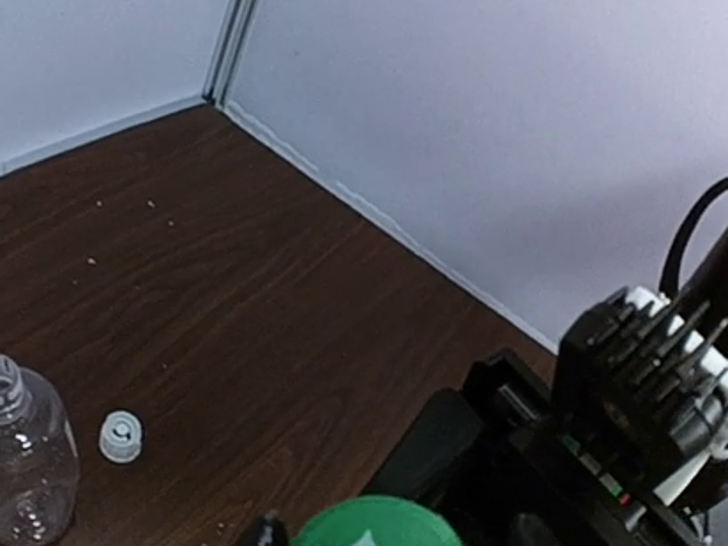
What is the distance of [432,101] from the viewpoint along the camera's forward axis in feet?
2.329

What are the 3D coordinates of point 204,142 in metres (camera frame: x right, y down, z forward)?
(-0.210, -0.168, 0.744)

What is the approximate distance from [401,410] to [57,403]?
33.9cm

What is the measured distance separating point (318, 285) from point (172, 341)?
181mm

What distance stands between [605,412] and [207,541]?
364mm

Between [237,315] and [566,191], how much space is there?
399mm

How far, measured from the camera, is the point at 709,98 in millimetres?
540

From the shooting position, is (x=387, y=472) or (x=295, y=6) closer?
(x=387, y=472)

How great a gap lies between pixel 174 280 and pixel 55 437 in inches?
11.49

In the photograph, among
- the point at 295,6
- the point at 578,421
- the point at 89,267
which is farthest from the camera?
the point at 295,6

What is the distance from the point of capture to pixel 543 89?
2.077 ft

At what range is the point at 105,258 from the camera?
54.6 cm

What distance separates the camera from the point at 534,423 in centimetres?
17.3

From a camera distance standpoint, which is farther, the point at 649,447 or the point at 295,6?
the point at 295,6

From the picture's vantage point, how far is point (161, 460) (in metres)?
0.430

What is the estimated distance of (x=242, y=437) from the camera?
0.472 m

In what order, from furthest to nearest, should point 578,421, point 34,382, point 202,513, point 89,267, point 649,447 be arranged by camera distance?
point 89,267 → point 202,513 → point 34,382 → point 578,421 → point 649,447

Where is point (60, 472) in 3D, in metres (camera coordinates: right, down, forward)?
(-0.177, 0.118, 0.305)

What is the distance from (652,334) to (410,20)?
65.7 cm

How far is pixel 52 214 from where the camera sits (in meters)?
0.555

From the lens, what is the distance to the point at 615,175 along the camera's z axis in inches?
24.80

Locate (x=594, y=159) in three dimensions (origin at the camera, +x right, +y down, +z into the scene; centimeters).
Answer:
(26.4, -12.8, 63.7)

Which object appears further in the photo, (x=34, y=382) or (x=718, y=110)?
(x=718, y=110)
